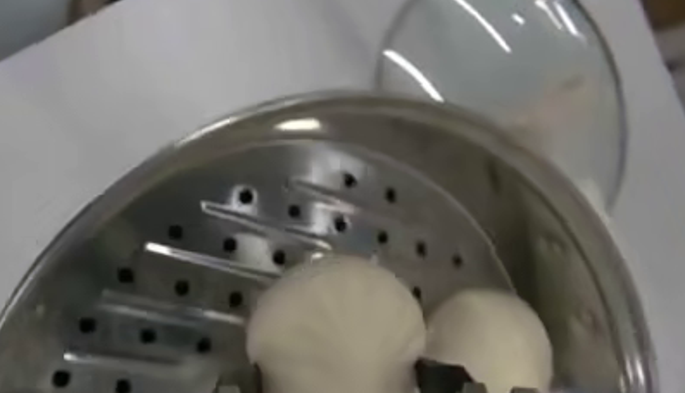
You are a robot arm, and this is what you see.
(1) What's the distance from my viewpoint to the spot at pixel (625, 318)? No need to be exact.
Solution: 27 cm
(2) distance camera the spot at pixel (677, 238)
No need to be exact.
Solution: 62 cm
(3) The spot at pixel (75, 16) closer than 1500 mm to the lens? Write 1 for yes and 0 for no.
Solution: 1
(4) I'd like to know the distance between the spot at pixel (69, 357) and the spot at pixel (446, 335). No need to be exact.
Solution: 17 cm
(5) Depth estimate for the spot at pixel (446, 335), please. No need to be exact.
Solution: 28 cm
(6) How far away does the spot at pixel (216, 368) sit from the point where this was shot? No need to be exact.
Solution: 25 cm
